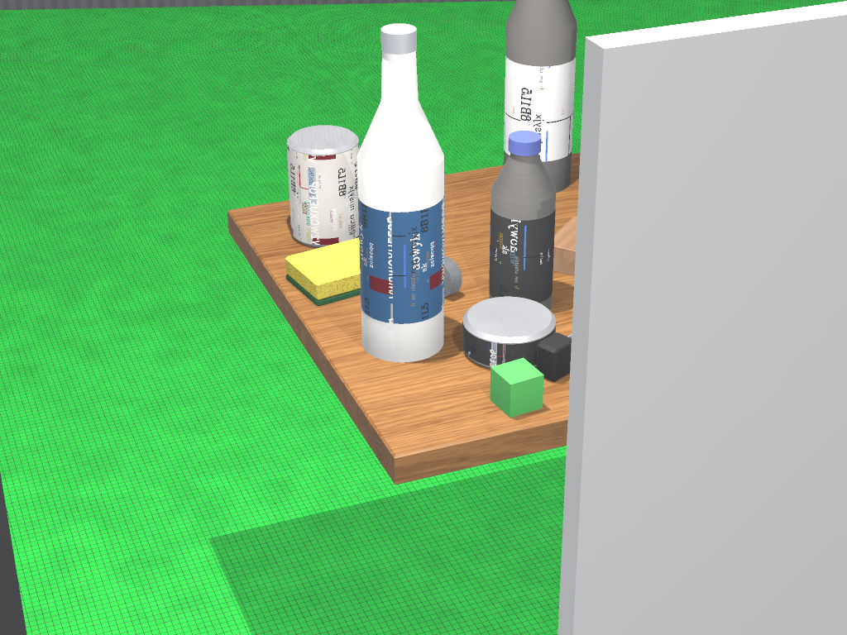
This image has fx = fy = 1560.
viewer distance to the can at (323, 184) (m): 1.58
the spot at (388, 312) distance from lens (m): 1.39
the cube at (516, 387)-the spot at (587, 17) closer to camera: cube at (516, 387)
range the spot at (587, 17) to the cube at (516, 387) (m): 3.06
